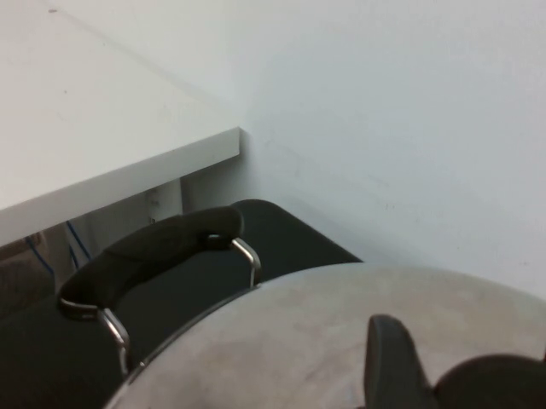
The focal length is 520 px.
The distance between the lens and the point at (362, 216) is 441 millimeters.
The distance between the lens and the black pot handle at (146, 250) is 197 millimeters.
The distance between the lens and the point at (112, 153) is 460 millimeters.
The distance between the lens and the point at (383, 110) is 381 millimeters.
